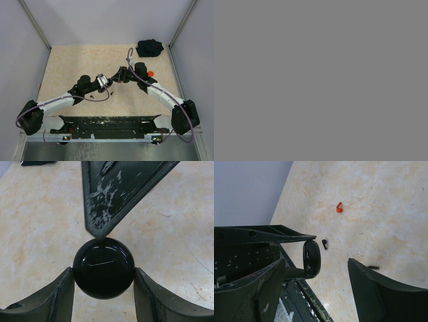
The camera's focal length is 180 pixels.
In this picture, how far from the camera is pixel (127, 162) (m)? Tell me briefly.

Roughly 0.089 m from the viewpoint.

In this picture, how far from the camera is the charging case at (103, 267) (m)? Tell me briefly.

Roughly 0.130 m from the viewpoint.

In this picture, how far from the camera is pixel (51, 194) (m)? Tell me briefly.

Roughly 0.457 m from the viewpoint.

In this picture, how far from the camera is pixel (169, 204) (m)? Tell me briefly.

Roughly 0.356 m from the viewpoint.

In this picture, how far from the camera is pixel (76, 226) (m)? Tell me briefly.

Roughly 0.389 m from the viewpoint.

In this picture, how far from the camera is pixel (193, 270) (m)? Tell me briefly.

Roughly 0.286 m from the viewpoint.

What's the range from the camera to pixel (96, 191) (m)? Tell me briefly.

Depth: 0.093 m.

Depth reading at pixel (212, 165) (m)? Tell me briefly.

Depth: 0.375 m.

